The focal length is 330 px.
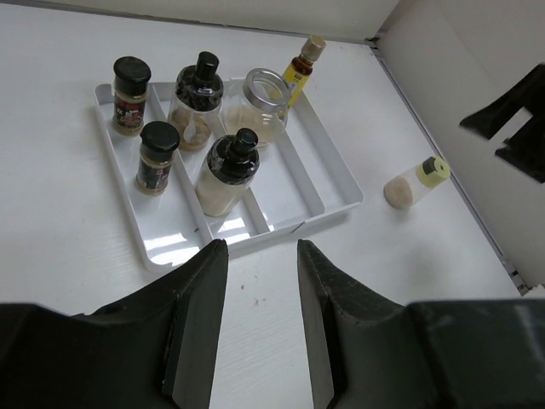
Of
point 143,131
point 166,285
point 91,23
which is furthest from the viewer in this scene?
point 91,23

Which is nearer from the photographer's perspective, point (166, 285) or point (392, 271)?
point (166, 285)

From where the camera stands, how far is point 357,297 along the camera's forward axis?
0.081 m

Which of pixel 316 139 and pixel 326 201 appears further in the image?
pixel 316 139

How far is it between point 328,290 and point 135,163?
420 mm

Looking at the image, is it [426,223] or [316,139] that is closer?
[316,139]

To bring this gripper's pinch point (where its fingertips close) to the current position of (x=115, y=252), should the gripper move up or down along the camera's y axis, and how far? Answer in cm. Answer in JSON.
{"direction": "down", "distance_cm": 3.4}

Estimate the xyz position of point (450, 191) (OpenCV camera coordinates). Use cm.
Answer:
(38.9, -4.0, 73.3)

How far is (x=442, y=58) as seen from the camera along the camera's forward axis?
81.0 centimetres

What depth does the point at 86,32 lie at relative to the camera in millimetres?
510

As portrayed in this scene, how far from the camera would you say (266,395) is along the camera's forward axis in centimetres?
38.8

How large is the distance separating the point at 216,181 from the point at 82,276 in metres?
0.181

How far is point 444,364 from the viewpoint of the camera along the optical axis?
3.0 centimetres

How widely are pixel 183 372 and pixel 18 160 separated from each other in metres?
0.427

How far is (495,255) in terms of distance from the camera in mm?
699

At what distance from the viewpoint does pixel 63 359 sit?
41 millimetres

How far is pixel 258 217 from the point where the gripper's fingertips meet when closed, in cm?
32.5

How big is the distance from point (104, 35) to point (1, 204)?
318 mm

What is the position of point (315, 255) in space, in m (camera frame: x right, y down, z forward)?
(0.014, 0.016, 0.118)

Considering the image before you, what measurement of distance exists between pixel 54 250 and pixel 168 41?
1.320 ft

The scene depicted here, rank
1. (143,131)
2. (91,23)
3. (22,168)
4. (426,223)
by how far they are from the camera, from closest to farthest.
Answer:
(143,131) → (22,168) → (91,23) → (426,223)

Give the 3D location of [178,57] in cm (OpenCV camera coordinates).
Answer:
(-16.6, -26.0, 56.8)

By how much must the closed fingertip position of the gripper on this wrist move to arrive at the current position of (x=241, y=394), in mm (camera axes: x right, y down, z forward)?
(-32, 195, 228)

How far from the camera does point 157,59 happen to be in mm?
547

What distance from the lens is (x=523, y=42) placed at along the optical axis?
0.676 m

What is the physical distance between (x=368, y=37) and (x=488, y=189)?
50.4 centimetres

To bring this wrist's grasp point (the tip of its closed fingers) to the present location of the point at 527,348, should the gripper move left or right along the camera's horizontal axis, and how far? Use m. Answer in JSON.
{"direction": "right", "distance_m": 0.030}
